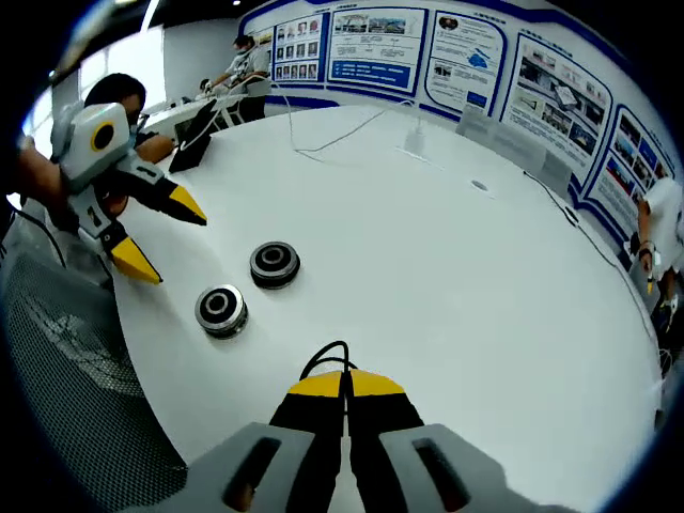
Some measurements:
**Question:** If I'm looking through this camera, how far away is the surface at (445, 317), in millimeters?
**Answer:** 186

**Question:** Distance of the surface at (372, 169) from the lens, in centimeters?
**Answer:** 37.0

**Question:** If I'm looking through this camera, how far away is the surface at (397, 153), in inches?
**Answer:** 17.7

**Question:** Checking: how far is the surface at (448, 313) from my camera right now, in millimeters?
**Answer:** 189

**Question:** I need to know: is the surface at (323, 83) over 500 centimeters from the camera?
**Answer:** No.

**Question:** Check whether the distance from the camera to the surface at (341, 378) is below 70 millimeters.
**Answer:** No.

